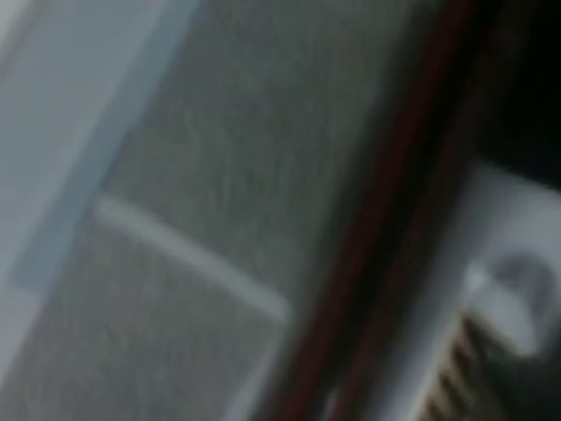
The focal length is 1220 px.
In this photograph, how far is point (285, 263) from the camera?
0.497ft

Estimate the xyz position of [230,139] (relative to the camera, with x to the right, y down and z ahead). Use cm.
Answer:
(-0.6, -0.9, 14.8)

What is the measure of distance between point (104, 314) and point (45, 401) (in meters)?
0.014

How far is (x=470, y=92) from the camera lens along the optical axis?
143 mm

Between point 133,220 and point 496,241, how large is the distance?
4.4 cm

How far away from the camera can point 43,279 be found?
0.495 feet

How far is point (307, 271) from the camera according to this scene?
5.96 inches

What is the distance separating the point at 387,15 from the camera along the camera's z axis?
0.144 meters

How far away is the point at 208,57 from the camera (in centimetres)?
14.5

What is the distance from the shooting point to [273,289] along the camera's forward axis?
0.500 ft

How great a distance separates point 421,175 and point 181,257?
0.032 meters

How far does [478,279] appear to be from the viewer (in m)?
0.147

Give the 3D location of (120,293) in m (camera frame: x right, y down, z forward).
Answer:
(-0.020, 0.010, 0.153)

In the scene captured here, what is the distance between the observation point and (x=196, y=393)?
6.16 inches

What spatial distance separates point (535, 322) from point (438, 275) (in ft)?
0.042

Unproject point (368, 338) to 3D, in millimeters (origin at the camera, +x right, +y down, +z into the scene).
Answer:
(10, 15, 148)

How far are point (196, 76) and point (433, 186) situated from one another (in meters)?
0.031
